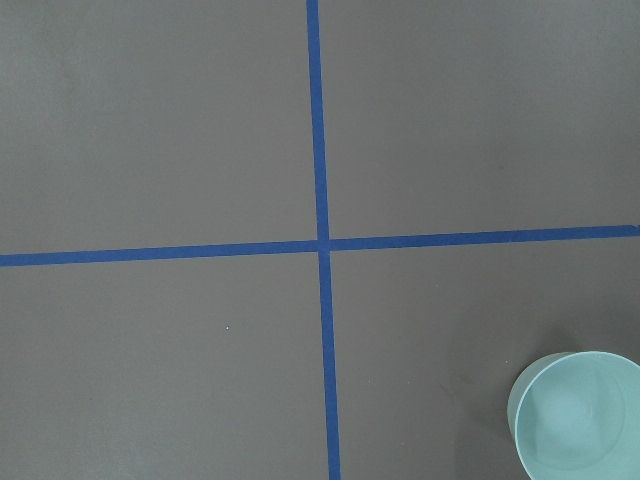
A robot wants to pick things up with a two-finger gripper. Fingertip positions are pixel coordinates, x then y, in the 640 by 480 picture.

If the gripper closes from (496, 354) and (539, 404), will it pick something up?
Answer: Yes

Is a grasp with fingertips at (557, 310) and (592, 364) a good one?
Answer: No

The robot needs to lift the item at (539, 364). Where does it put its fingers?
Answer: [[509, 358], [538, 382]]

